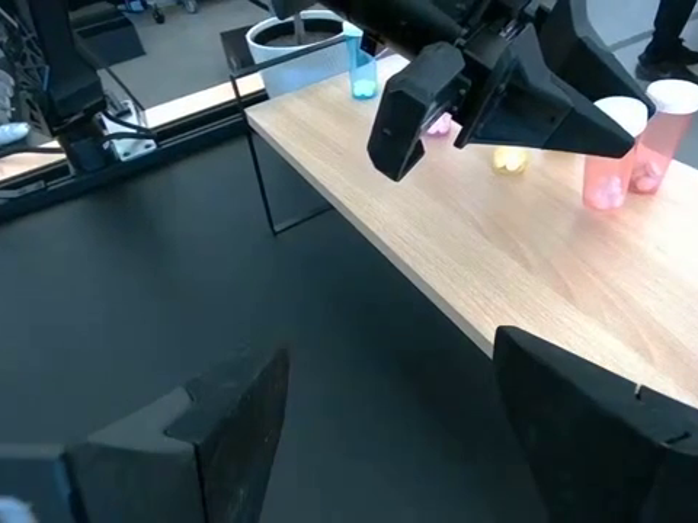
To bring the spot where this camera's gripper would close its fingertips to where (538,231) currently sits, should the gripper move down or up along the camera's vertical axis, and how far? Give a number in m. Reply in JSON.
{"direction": "up", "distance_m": 0.037}

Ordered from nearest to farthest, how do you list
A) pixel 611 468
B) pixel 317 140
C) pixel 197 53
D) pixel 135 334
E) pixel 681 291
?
1. pixel 611 468
2. pixel 681 291
3. pixel 317 140
4. pixel 135 334
5. pixel 197 53

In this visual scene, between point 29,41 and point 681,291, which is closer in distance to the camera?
point 681,291

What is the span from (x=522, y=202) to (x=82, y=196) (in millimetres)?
565

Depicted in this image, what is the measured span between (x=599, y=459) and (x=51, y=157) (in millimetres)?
786

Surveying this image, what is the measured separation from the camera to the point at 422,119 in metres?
0.186

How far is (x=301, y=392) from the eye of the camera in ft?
1.242

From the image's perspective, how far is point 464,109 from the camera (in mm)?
222

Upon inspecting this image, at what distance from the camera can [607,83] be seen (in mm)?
237

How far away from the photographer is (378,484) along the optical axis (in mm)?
322

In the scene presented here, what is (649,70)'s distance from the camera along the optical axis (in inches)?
91.94

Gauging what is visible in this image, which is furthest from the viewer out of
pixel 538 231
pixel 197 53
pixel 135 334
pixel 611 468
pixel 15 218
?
pixel 197 53

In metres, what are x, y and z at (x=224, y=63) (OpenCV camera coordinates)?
(-0.799, -1.274, 3.000)

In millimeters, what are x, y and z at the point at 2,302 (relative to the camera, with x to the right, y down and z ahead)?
(-364, 44, 484)

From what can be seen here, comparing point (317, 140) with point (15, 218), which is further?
point (15, 218)

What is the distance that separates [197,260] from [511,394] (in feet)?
1.488

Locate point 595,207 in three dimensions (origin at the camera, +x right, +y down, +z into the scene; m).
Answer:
(0.148, -0.033, 0.282)

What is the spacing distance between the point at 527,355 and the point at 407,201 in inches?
8.90

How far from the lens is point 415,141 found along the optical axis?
197 millimetres

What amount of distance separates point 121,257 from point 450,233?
0.392 meters

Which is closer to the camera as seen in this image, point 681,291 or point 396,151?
point 396,151

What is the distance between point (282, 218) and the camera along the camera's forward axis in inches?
21.26

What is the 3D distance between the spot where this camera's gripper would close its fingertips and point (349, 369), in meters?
0.290

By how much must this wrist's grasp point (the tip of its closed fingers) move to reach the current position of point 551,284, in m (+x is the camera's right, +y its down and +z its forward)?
(0.096, -0.007, 0.137)

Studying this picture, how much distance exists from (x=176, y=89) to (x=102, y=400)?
2.786 m

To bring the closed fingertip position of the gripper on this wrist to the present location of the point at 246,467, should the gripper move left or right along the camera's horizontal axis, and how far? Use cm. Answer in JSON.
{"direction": "left", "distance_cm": 2.6}

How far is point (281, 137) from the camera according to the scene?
1.251ft
